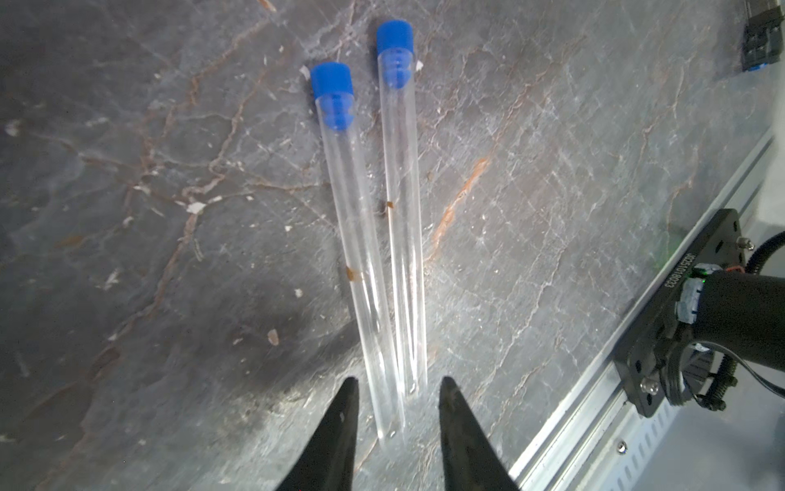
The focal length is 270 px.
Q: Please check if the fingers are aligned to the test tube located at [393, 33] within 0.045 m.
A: no
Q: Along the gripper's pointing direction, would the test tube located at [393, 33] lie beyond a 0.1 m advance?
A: no
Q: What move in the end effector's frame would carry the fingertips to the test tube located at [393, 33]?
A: 0.001 m to the left; 0.108 m up; 0.077 m forward
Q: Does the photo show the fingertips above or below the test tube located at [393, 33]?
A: below
